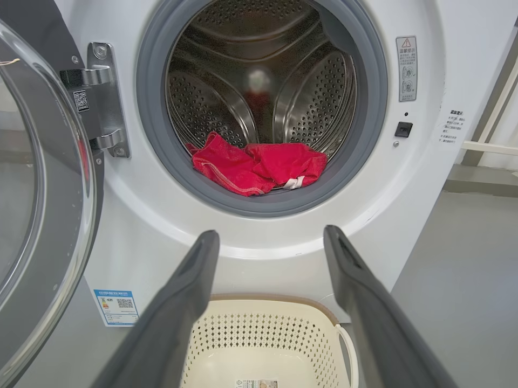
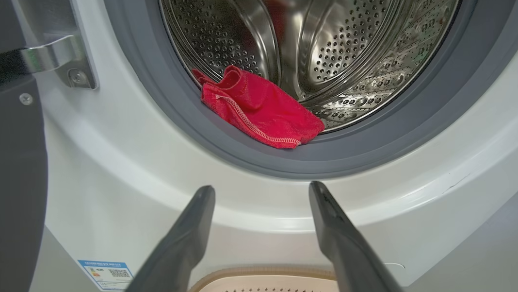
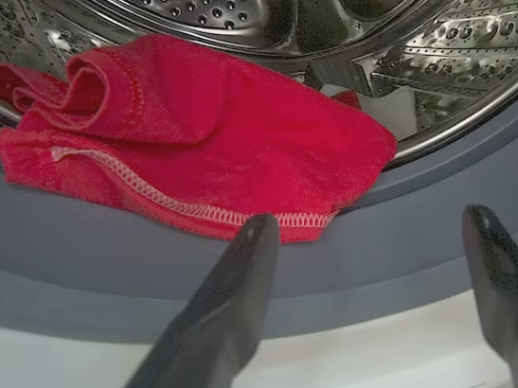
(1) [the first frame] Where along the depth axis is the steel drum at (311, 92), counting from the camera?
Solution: The distance from the camera to the steel drum at (311, 92) is 64.5 centimetres.
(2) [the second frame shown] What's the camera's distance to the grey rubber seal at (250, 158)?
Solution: The image puts the grey rubber seal at (250, 158) at a depth of 25.0 centimetres.
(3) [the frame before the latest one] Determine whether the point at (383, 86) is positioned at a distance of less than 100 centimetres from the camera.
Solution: yes
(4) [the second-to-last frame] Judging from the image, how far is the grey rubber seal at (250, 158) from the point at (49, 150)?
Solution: The Euclidean distance from the grey rubber seal at (250, 158) to the point at (49, 150) measures 17.6 centimetres.
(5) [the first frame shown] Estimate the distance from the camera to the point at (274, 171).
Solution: The point at (274, 171) lies at roughly 46.2 centimetres from the camera.
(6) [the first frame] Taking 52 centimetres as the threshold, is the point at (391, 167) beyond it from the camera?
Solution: no
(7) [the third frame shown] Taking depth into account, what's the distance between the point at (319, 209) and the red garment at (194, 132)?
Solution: The distance of the point at (319, 209) from the red garment at (194, 132) is about 6.2 centimetres.
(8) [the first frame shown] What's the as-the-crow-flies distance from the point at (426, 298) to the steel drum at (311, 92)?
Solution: The distance from the point at (426, 298) to the steel drum at (311, 92) is 61.1 centimetres.
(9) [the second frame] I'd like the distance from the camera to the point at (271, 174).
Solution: The image puts the point at (271, 174) at a depth of 26.3 centimetres.
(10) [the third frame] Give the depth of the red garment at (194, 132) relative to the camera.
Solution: Measured from the camera, the red garment at (194, 132) is 20.6 centimetres away.
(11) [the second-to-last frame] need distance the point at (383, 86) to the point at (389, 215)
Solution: The straight-line distance between the point at (383, 86) and the point at (389, 215) is 27.8 centimetres.
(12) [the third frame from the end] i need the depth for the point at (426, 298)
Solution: The point at (426, 298) has a depth from the camera of 66.1 centimetres.
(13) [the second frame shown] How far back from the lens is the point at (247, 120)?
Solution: From the lens, the point at (247, 120) is about 26.5 centimetres away.
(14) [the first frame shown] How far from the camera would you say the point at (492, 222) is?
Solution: The point at (492, 222) is at a depth of 99.3 centimetres.
